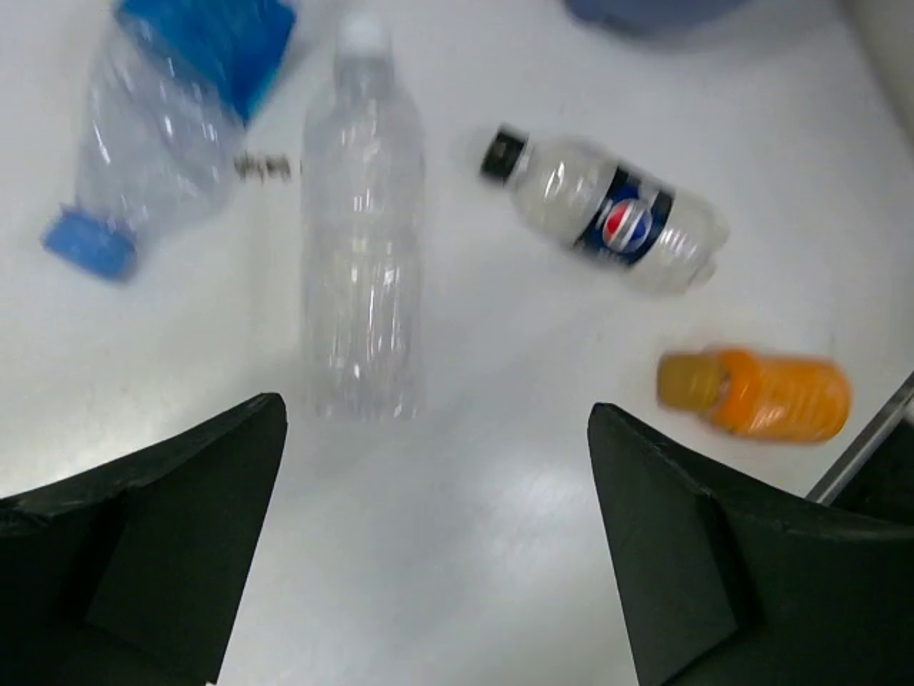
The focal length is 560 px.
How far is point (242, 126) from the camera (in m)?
0.298
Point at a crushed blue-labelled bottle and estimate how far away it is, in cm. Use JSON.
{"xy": [164, 107], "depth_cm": 25.3}
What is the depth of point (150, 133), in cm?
25.5
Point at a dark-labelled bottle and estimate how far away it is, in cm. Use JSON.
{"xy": [614, 217], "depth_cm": 32.8}
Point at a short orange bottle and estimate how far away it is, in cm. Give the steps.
Pixel: (764, 396)
Edges: (657, 383), (851, 407)
Apparent size = √((851 − 657)² + (407 − 383)²) = 195 px
Real size ≈ 12.7 cm
Distance = focal length × real size / apparent size = 560 × 12.7 / 195 = 36.5 cm
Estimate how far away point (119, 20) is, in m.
0.239
